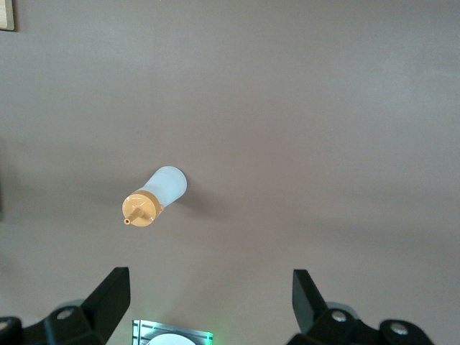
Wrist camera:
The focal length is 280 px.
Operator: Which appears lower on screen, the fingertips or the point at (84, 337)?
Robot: the point at (84, 337)
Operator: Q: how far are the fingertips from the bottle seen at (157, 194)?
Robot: 297mm
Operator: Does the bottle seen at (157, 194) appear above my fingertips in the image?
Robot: yes
